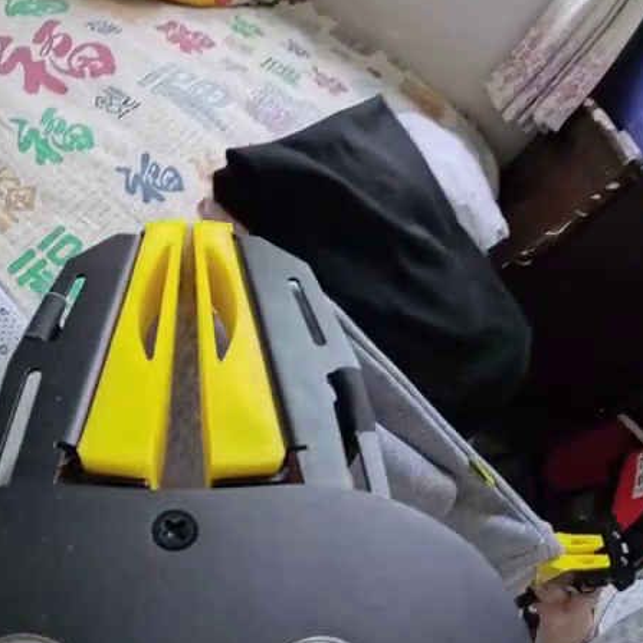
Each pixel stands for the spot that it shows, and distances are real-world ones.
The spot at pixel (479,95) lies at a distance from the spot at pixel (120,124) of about 1153 mm.
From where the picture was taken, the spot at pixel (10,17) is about 417 mm away.
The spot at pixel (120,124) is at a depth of 461 mm.
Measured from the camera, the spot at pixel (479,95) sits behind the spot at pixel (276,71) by 403 mm.
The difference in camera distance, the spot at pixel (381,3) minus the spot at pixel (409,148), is 597 mm.
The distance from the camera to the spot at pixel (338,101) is 825 mm.
